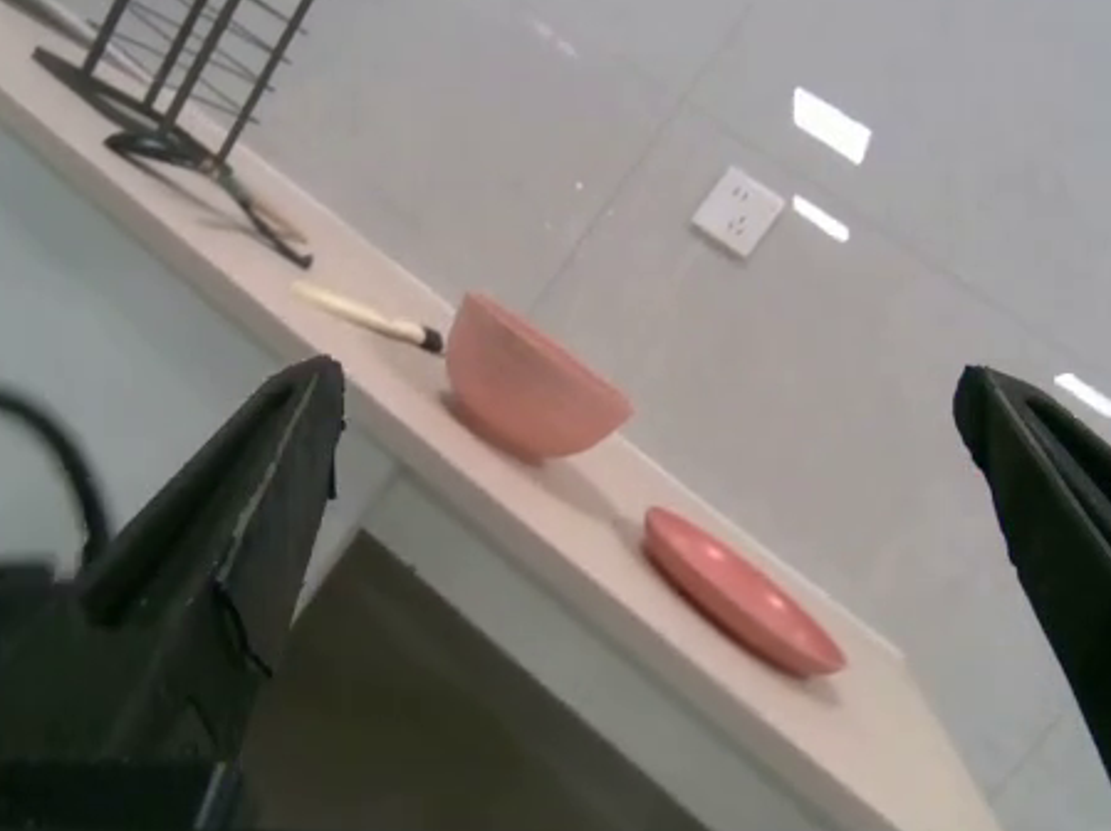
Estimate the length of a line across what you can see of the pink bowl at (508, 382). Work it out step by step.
Real size ≈ 12.0 cm
Endpoints: (449, 339), (593, 444)
Size in the image = √((593 - 449)² + (444 - 339)²) = 178 px
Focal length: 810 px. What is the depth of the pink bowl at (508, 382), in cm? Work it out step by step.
Depth = focal length · real size / size in the image = 810 · 12.0 / 178 = 54.6 cm
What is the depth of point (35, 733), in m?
0.064
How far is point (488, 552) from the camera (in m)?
0.451
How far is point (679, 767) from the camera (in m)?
0.424
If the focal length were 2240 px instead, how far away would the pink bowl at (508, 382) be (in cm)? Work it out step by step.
Depth = focal length · real size / size in the image = 2240 · 12.0 / 178 = 151.0 cm
